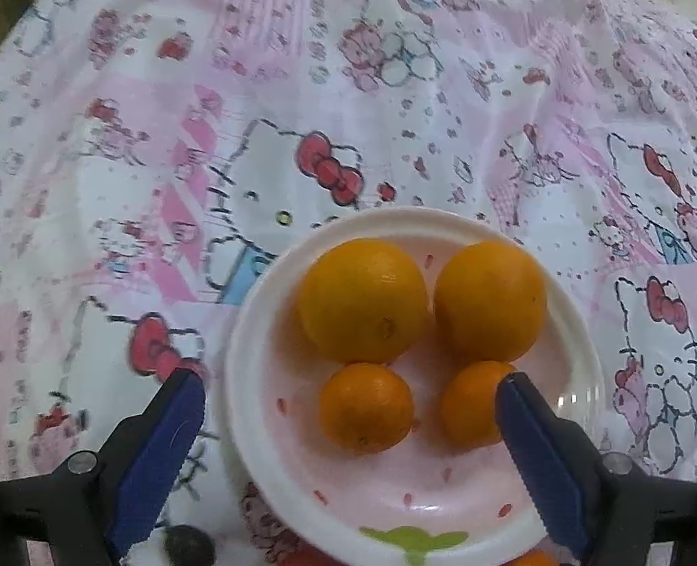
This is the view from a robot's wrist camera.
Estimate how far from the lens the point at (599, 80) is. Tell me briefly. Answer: Maybe 35.8 centimeters.
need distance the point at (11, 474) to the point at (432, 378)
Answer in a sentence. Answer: It's about 23.5 centimeters.
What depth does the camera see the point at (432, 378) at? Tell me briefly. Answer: Looks like 22.0 centimeters.
